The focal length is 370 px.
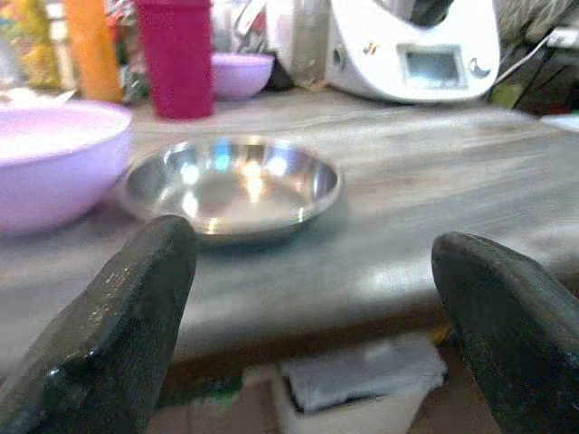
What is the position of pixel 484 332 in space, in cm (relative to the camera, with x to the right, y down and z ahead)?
(4.0, 2.5, 7.7)

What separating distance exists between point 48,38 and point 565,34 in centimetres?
92.6

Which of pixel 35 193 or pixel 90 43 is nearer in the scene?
pixel 35 193

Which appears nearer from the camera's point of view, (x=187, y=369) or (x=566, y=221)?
(x=187, y=369)

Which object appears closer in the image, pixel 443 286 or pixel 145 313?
pixel 145 313

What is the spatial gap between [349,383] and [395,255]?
20.53 inches

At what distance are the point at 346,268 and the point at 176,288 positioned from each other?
15.8cm

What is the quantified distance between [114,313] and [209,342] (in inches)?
5.52

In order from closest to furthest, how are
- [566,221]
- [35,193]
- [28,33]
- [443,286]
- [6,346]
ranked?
[443,286] → [6,346] → [35,193] → [566,221] → [28,33]

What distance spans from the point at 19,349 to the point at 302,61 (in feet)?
2.429

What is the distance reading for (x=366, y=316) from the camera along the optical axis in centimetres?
21.2

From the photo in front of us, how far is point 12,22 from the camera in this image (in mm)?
584

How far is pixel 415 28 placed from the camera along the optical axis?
610mm

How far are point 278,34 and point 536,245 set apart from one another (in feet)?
2.063

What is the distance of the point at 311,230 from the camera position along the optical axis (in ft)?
0.877

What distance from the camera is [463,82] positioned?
611mm

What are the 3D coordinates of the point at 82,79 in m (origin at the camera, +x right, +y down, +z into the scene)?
(-0.286, -0.183, 0.493)

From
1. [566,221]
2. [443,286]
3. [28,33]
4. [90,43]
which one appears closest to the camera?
[443,286]

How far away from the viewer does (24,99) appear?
549mm

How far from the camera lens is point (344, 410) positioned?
2.376 feet

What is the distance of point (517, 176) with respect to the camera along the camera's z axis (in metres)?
0.365

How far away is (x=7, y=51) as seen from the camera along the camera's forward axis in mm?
603

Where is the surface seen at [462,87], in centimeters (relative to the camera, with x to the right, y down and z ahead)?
(27.9, -21.2, 61.0)
